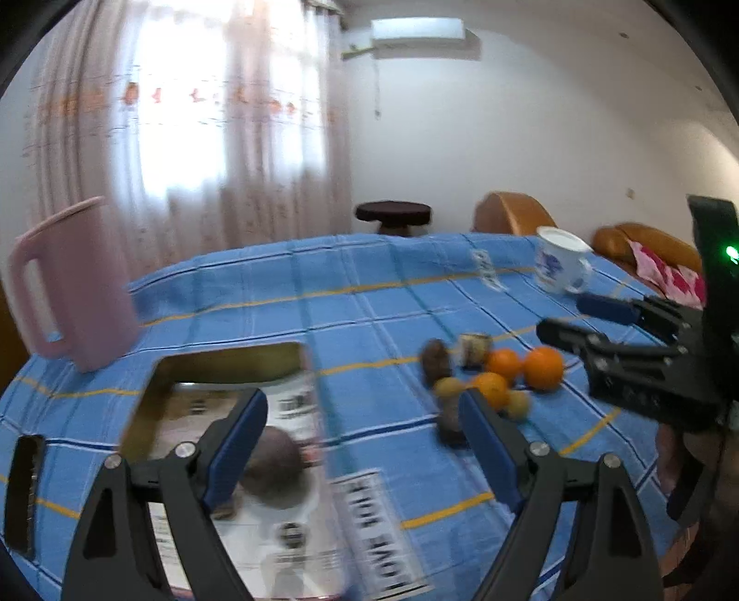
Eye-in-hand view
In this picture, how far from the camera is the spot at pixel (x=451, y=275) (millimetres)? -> 437 mm
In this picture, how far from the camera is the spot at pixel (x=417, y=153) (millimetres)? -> 2164 mm
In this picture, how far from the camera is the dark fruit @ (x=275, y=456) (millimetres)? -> 147 mm
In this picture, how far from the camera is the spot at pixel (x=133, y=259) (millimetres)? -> 754 mm
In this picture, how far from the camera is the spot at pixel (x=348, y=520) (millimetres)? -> 144 mm
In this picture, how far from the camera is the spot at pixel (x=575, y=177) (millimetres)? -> 1820 mm
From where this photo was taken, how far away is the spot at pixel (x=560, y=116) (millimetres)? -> 1571 mm
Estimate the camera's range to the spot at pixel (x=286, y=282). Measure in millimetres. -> 400 mm
